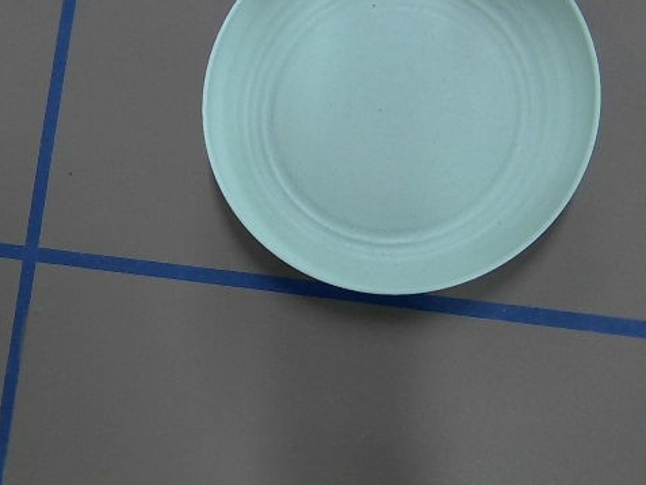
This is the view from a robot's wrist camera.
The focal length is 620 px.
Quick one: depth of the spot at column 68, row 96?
~427mm
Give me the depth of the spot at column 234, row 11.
~384mm
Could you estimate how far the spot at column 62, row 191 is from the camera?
~423mm
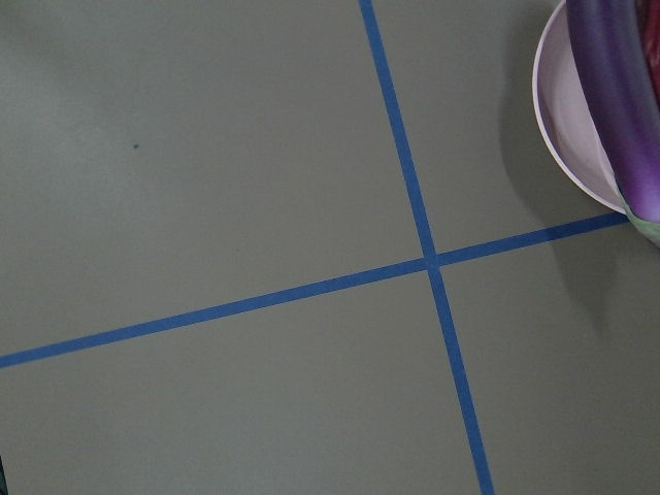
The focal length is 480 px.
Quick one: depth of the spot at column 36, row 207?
~418mm
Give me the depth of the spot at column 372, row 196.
~390mm
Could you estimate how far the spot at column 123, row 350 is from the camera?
~408mm
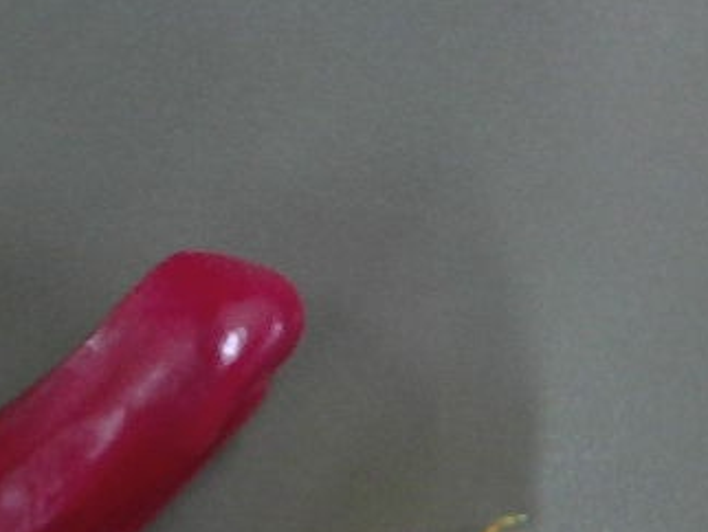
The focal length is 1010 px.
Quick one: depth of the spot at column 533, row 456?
~184mm
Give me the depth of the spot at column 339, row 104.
~173mm
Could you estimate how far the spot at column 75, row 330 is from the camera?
~172mm
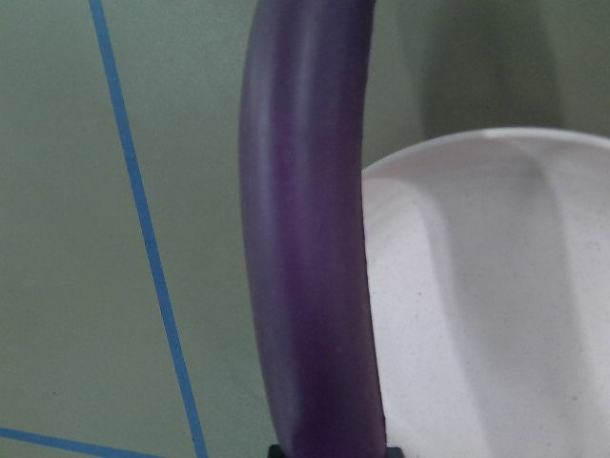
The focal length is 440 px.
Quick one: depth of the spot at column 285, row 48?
~93mm
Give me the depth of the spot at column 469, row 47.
~182mm
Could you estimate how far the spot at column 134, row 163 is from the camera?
~282mm
